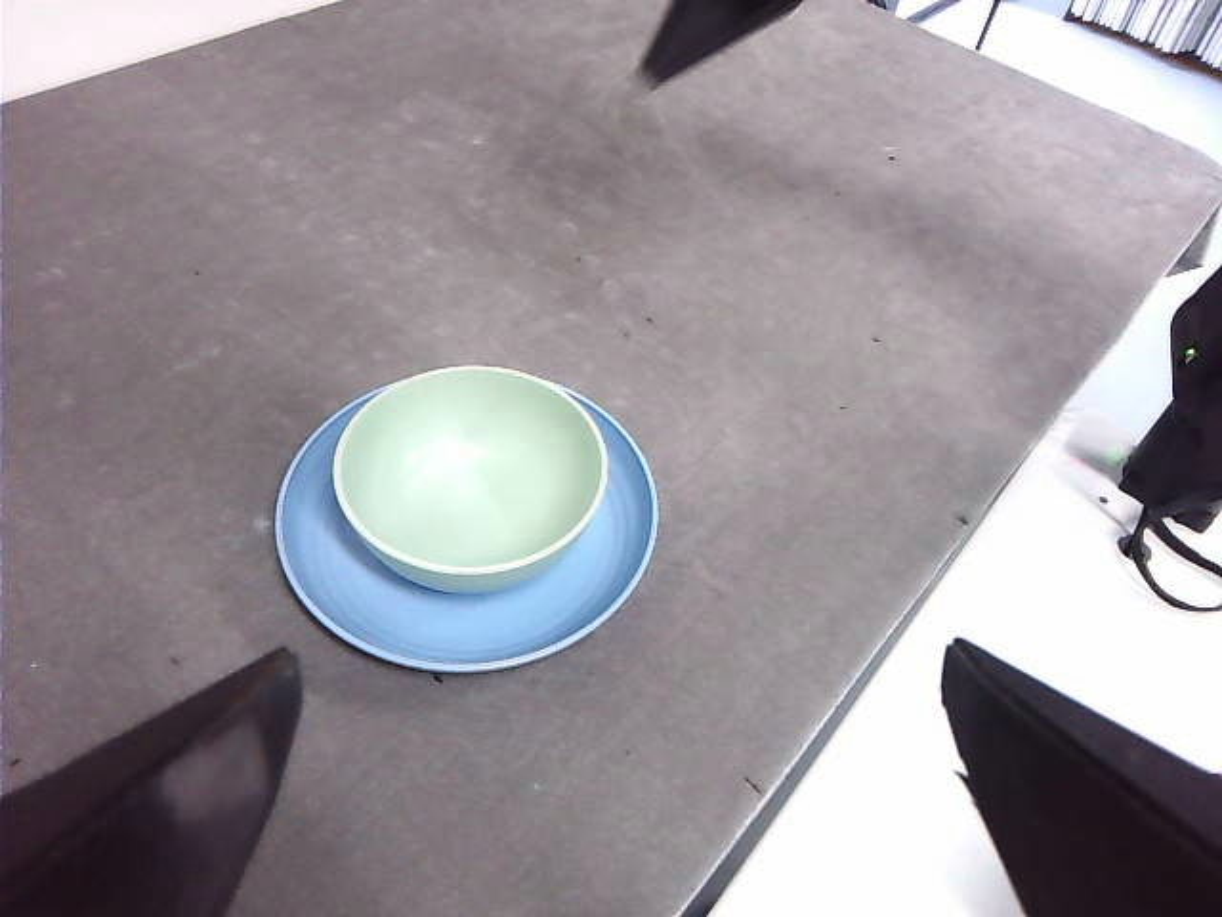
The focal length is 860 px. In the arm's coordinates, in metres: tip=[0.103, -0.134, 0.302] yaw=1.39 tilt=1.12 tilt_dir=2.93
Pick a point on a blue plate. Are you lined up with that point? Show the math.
Blue plate: pixel (409, 625)
Where the gripper would land, going straight down: below the picture
Offset right in the picture ≈ -0.093 m
Offset up in the picture ≈ 0.178 m
Picture right, in the arm's axes = (cos(yaw), sin(yaw)) = (cos(1.39), sin(1.39)) = (0.180, 0.984)
Picture up, in the arm's axes = (-sin(yaw), cos(yaw)) = (-0.984, 0.180)
Move = offset right × picture right + offset up × picture up = -0.093 × (0.180, 0.984) + 0.178 × (-0.984, 0.180) = (-0.192, -0.059) m
New position = tip + move = (0.103, -0.134) + (-0.192, -0.059) = (-0.089, -0.193) m
Distance to move = √((-0.192)² + (-0.059)²) = 0.201 m
Lined up (within 0.02 m)? 0.201 ≥ 0.02, so no
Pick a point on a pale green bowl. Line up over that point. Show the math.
Pale green bowl: pixel (468, 476)
Where the gripper would land, going straight down: below the picture
Offset right in the picture ≈ -0.075 m
Offset up in the picture ≈ 0.275 m
Picture right, in the arm's axes = (cos(yaw), sin(yaw)) = (cos(1.39), sin(1.39)) = (0.180, 0.984)
Picture up, in the arm's axes = (-sin(yaw), cos(yaw)) = (-0.984, 0.180)
Move = offset right × picture right + offset up × picture up = -0.075 × (0.180, 0.984) + 0.275 × (-0.984, 0.180) = (-0.284, -0.024) m
New position = tip + move = (0.103, -0.134) + (-0.284, -0.024) = (-0.181, -0.158) m
Distance to move = √((-0.284)² + (-0.024)²) = 0.285 m
Lined up to begin with (within 0.02 m)? 0.285 ≥ 0.02, so no
